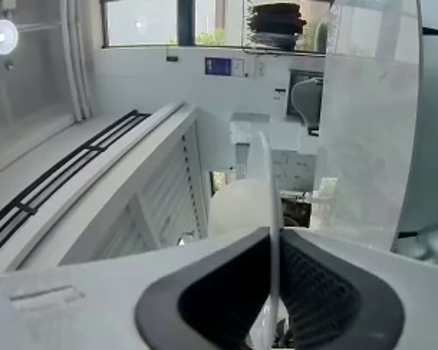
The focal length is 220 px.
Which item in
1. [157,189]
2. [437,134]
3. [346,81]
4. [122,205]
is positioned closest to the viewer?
[346,81]

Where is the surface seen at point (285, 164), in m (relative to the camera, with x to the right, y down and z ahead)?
(1.138, -0.167, 3.684)

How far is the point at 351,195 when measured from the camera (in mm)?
533

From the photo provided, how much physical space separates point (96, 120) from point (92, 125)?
0.848ft

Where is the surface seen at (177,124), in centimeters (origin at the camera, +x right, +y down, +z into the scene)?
(-66.1, -76.9, 337.8)

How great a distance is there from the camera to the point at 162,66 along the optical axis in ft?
12.097

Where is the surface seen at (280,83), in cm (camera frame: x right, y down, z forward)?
(97.8, -149.3, 324.9)

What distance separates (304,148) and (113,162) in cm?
272.4

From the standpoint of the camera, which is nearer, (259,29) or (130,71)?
(259,29)

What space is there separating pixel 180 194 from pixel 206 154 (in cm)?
96.1

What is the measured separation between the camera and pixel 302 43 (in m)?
2.998

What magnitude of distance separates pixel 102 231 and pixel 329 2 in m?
4.338

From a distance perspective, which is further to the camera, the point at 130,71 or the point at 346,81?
the point at 130,71

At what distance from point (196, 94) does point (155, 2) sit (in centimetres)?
188.1

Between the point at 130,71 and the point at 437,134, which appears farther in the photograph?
the point at 130,71

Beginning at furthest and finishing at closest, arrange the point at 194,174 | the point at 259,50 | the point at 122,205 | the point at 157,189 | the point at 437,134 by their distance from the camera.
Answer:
the point at 194,174, the point at 157,189, the point at 259,50, the point at 122,205, the point at 437,134

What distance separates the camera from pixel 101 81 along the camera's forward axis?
4.236m

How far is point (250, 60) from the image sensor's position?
3.168m

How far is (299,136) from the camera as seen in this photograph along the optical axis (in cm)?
324.6

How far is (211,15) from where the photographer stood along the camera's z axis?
3.145m

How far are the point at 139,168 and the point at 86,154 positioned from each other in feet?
4.248

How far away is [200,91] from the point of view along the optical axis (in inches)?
147.99

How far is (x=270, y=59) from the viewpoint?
3057 mm
